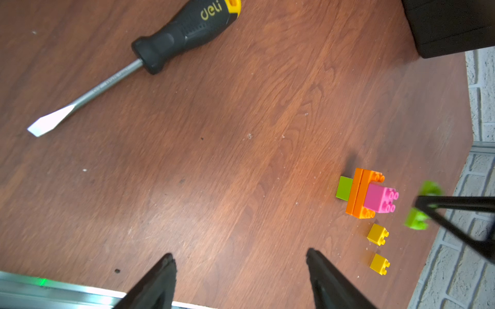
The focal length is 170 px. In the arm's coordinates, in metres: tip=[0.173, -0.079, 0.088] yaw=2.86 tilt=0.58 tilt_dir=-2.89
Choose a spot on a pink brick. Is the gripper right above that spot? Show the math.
Pink brick: pixel (380, 195)
Spot straight below the gripper: (201, 197)
Error right in the image ~ 0.222 m
Error up in the image ~ -0.023 m
Image right, in the arm's axes = (cos(yaw), sin(yaw)) = (cos(2.86), sin(2.86)) = (-0.961, 0.278)
Image up, in the arm's axes = (-sin(yaw), cos(yaw)) = (-0.278, -0.961)
Move = error right * image right + error up * image up = 0.222 * (-0.961, 0.278) + (-0.023) * (-0.278, -0.961) = (-0.207, 0.084) m
Target = tip + move = (0.173, -0.079) + (-0.207, 0.084) = (-0.034, 0.005) m
Distance to move = sqrt((-0.207)**2 + 0.084**2) = 0.223 m
Lined up (within 0.02 m)? 0.223 >= 0.02, so no
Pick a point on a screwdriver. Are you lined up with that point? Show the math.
Screwdriver: pixel (203, 17)
Spot straight below the gripper: (201, 197)
Error right in the image ~ 0.002 m
Error up in the image ~ 0.137 m
Image right, in the arm's axes = (cos(yaw), sin(yaw)) = (cos(2.86), sin(2.86)) = (-0.961, 0.278)
Image up, in the arm's axes = (-sin(yaw), cos(yaw)) = (-0.278, -0.961)
Move = error right * image right + error up * image up = 0.002 * (-0.961, 0.278) + 0.137 * (-0.278, -0.961) = (-0.040, -0.131) m
Target = tip + move = (0.173, -0.079) + (-0.040, -0.131) = (0.133, -0.210) m
Distance to move = sqrt((-0.040)**2 + (-0.131)**2) = 0.137 m
Lined up (within 0.02 m)? 0.137 >= 0.02, so no
